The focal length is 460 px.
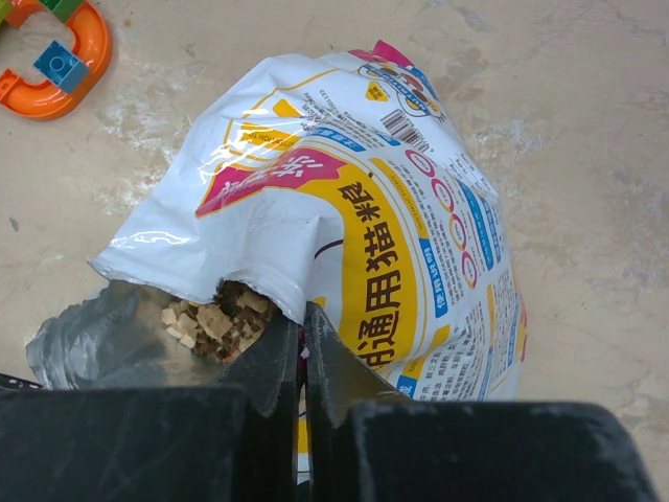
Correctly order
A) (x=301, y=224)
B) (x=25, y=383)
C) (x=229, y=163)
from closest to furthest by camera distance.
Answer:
(x=301, y=224) < (x=229, y=163) < (x=25, y=383)

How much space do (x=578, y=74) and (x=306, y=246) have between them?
0.429 meters

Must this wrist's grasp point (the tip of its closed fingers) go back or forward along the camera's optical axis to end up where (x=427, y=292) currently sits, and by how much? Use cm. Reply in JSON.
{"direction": "forward", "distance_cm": 3.6}

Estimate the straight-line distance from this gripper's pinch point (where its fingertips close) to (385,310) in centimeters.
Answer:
3.8

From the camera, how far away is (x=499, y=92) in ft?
1.461

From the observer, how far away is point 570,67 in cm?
45.0

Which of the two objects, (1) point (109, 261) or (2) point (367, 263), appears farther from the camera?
(1) point (109, 261)

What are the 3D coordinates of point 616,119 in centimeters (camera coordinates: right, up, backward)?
(26.9, 12.6, -45.0)

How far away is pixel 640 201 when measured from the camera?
44.8cm

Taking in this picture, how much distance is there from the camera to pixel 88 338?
9.68 inches

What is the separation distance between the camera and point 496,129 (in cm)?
44.4

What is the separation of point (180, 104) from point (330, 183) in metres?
0.325

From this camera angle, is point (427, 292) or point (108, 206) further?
point (108, 206)

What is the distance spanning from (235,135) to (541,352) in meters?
0.359

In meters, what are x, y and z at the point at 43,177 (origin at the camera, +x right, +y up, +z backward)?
(-0.281, 0.071, -0.419)

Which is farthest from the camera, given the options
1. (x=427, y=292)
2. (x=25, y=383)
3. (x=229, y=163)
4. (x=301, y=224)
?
(x=25, y=383)

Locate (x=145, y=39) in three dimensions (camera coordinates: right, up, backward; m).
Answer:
(-0.183, 0.205, -0.430)

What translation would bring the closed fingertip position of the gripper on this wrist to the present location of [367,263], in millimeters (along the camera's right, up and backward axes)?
(23, 24, -17)

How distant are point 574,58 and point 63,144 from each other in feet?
1.640

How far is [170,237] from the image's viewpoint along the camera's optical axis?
20.0cm

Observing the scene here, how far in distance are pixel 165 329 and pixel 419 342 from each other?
20.7 centimetres

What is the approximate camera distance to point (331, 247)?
0.503 ft

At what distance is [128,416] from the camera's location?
32mm

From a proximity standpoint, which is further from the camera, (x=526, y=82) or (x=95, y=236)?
(x=526, y=82)

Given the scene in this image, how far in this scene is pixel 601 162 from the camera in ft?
1.468

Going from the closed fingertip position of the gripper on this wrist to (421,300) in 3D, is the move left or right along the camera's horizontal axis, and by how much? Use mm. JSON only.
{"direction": "right", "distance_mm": 45}

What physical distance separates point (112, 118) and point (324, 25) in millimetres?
224
